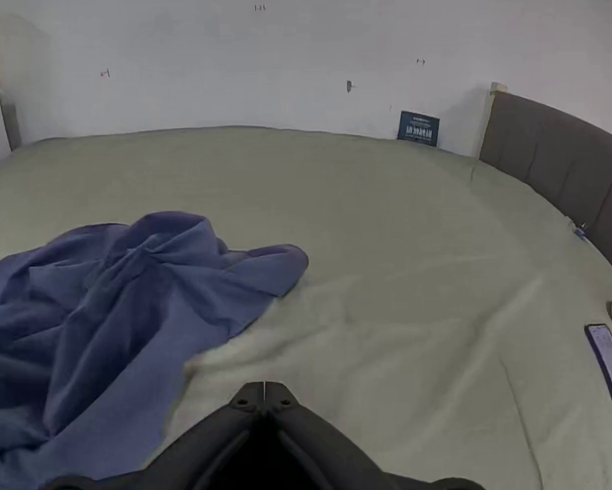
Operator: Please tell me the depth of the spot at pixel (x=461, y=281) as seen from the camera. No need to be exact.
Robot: roughly 0.34 metres
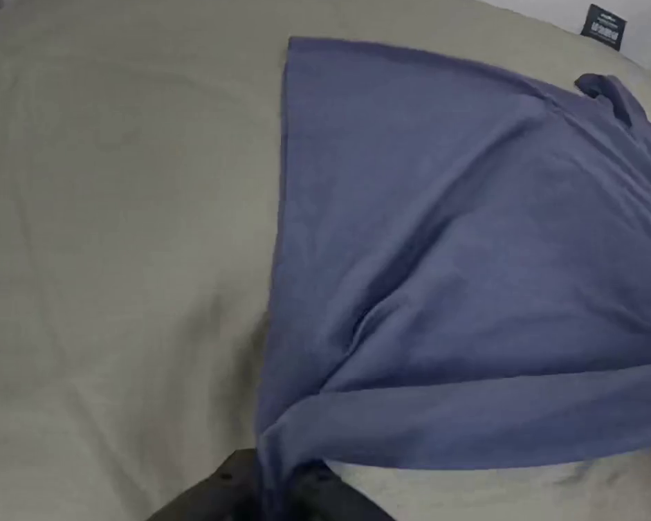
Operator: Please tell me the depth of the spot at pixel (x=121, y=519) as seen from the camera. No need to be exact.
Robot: roughly 0.13 metres
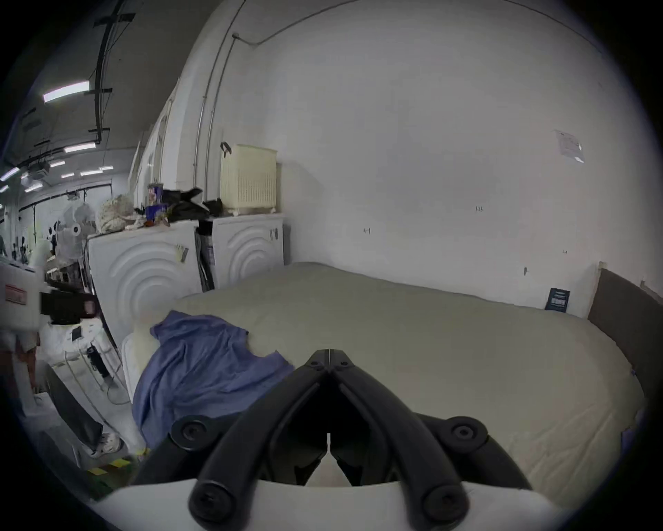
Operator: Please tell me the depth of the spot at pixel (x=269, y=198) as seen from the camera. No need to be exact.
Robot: roughly 1.34 metres
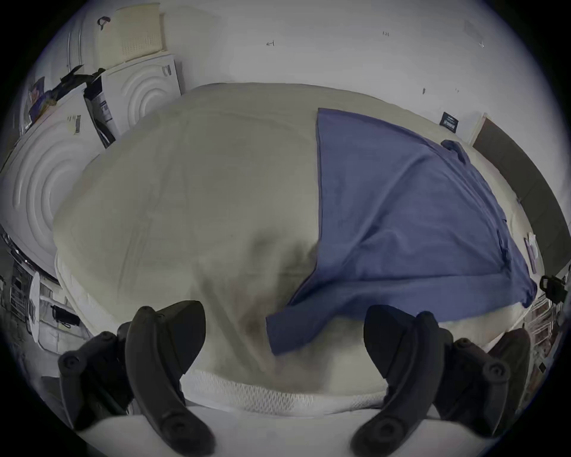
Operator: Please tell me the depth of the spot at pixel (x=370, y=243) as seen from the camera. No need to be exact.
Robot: roughly 0.16 metres
